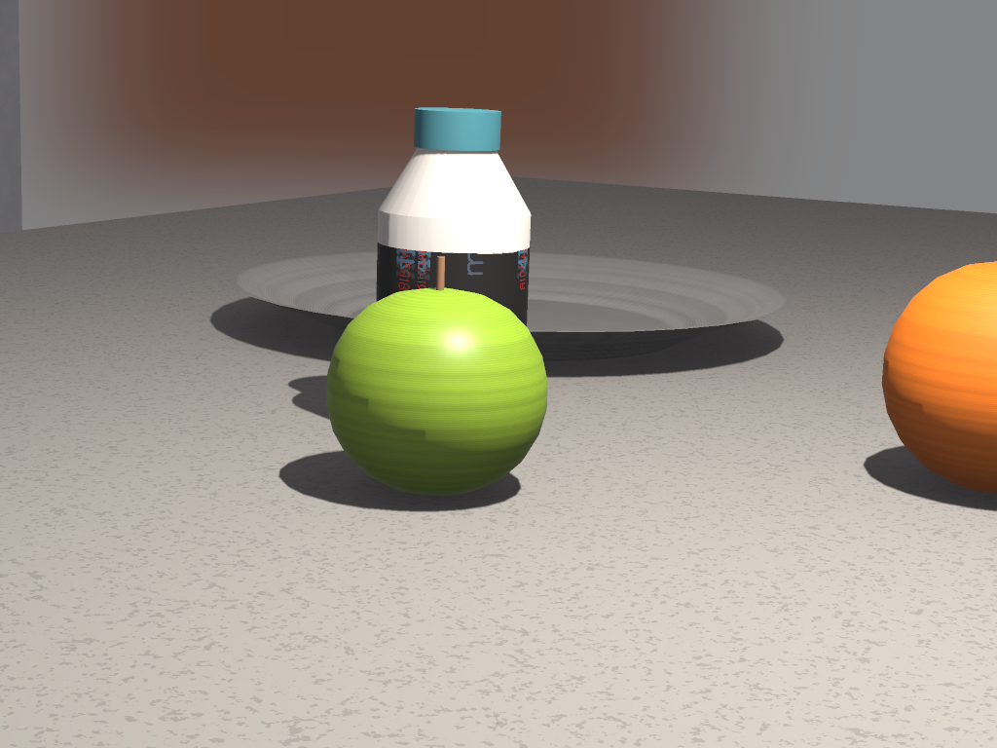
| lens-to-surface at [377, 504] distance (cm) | 52.7 |
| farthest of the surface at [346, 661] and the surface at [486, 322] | surface at [486, 322] |
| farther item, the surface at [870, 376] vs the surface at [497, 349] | surface at [870, 376] |
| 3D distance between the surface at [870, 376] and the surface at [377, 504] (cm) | 31.1 |
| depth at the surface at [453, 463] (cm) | 51.4 |
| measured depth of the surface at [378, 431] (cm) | 51.3 |
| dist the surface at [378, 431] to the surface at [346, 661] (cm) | 12.8 |
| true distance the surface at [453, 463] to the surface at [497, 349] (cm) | 3.6 |
